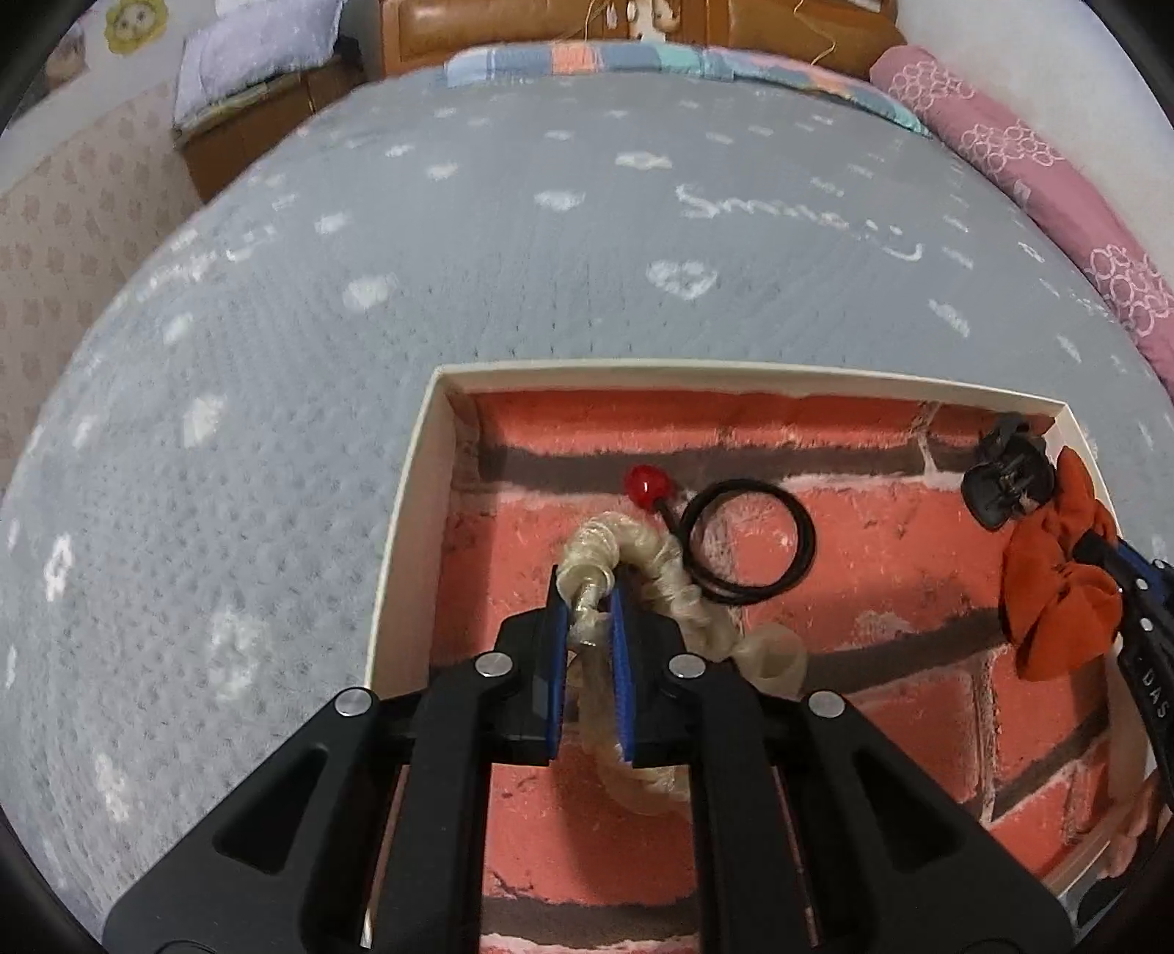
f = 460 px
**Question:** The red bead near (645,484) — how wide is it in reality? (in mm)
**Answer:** About 18 mm across.

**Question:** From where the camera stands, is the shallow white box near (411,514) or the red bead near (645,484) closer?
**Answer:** The shallow white box is closer.

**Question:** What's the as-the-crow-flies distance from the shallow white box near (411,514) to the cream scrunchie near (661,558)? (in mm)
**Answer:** Straight line: 75 mm.

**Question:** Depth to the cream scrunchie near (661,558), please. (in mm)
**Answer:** Approximately 125 mm.

